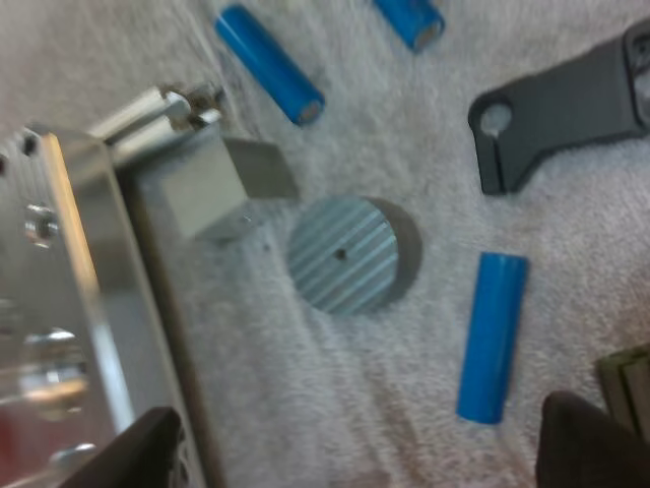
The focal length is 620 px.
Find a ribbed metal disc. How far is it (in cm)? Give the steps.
Position in the image: (355, 246)
Edge pixels: (288, 255), (419, 255)
Apparent span = 419 - 288 = 131 px
Physical span ≈ 5.4 cm
Depth = focal length · physical span / apparent span = 620 · 5.4 / 131 = 25.6 cm
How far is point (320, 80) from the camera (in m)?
0.282
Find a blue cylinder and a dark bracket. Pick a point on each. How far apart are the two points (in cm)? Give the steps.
Blue cylinder: at (502, 273), depth ≈ 23.4 cm
Dark bracket: at (587, 101), depth ≈ 22.1 cm
Difference in the image plane ≈ 6.7 cm
Depth difference = 23.4 - 22.1 = 1.3 cm
Straight-line distance = √(difference in the image plane² + depth difference²) = √(6.7² + 1.3²) = 6.8 cm
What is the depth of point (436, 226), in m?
0.259
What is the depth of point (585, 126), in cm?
22.1
